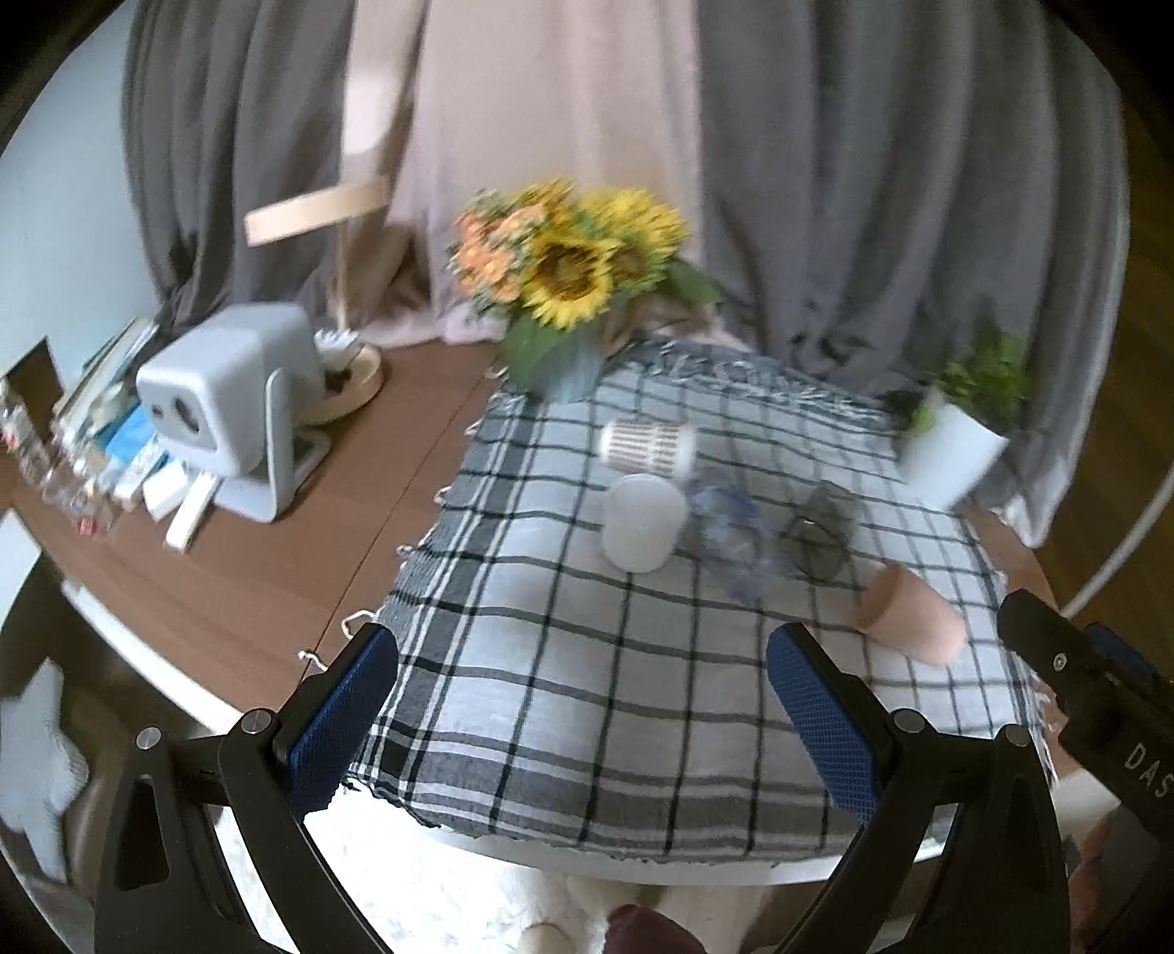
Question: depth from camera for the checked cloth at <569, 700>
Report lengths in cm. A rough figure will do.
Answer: 30 cm

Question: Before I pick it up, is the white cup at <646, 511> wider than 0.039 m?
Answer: Yep

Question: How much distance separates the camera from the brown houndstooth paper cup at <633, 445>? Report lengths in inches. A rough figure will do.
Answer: 18 in

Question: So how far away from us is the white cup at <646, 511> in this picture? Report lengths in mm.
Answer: 361 mm

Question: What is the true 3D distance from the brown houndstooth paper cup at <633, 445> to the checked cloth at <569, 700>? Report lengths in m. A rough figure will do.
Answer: 0.25 m

